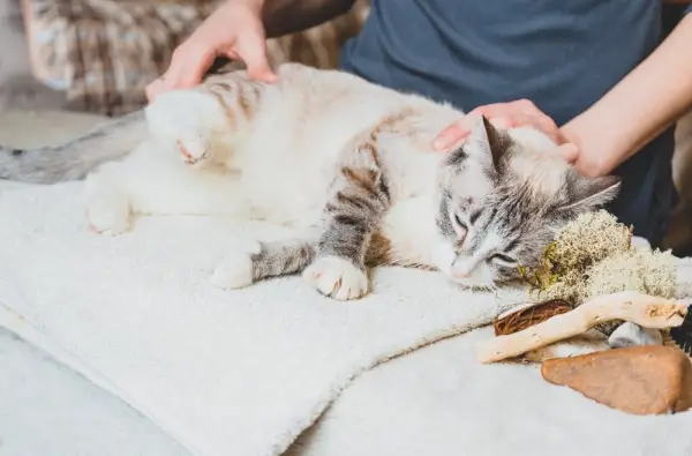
- What's the range from the camera to the dried moss @ (599, 263)?
- ~91.3 centimetres
- What's the z-distance of the wooden stick @ (586, 321) from the camera?
- ~86.4 centimetres
- How long is the dried moss @ (599, 263) from one end to the other?
- ~11.5 centimetres
- Give me the longest visible dimension of the wooden stick @ (586, 321).
- ~15.0 centimetres
